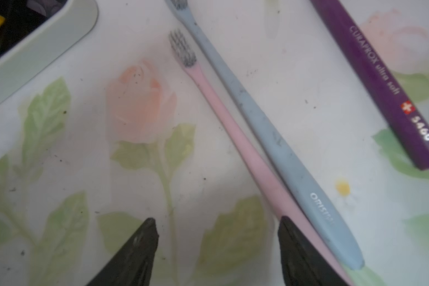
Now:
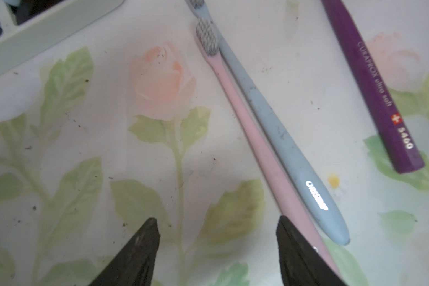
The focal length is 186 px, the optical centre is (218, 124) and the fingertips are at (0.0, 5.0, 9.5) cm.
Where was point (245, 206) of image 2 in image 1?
[244, 227]
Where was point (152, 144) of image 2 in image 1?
[137, 171]
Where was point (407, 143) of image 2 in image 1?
[425, 134]
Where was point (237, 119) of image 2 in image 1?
[225, 132]
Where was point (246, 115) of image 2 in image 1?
[234, 126]
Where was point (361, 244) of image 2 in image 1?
[384, 260]
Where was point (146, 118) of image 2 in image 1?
[127, 143]
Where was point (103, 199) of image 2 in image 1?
[91, 236]
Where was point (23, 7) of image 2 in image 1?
out of view
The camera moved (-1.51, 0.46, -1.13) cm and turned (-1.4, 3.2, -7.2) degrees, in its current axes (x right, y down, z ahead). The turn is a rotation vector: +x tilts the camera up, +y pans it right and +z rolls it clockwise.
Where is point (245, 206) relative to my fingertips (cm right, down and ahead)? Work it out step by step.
Match in image 1: (244, 227)
Lens distortion: small
Without the rotation = (244, 227) rotated by (1.4, -3.2, 7.2) degrees = (221, 222)
Disparity in x = 221 − 245 = -24 px
Pixels from centre = 221 − 218 = 3 px
Depth = (focal length × move right − pixels from centre × move ahead) ÷ disparity = (186 × (-1.51) − 3 × (-1.13)) ÷ (-24) = (-280.86 − (-3.39)) ÷ (-24) = -277.47 ÷ (-24) = 11.6 cm
Right of the camera ≈ 1.6 cm
Down from the camera ≈ 4.8 cm
Offset = (right, down, depth) − fingertips = (1.6, 4.8, 11.6) − (0.0, 5.0, 9.5) = (1.6, -0.2, 2.1) cm
Between the fingers? no
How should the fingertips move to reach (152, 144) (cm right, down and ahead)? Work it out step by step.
Match in image 1: (137, 171)
Lens distortion: small
Without the rotation = (137, 171) rotated by (1.4, -3.2, 7.2) degrees = (120, 156)
Disparity in x = 120 − 152 = -32 px
Pixels from centre = 120 − 218 = -98 px
Depth = (focal length × move right − pixels from centre × move ahead) ÷ disparity = (186 × (-1.51) − (-98) × (-1.13)) ÷ (-32) = (-280.86 − 110.74) ÷ (-32) = -391.6 ÷ (-32) = 12.2 cm
Right of the camera = (x − centre x) × depth ÷ focal length = (152 − 218) × 12.2 ÷ 186 = -4.3 cm
Down from the camera = (y − centre y) × depth ÷ focal length = (144 − 124) × 12.2 ÷ 186 = 1.3 cm
Offset = (right, down, depth) − fingertips = (-4.3, 1.3, 12.2) − (0.0, 5.0, 9.5) = (-4.3, -3.7, 2.7) cm
Between the fingers? no
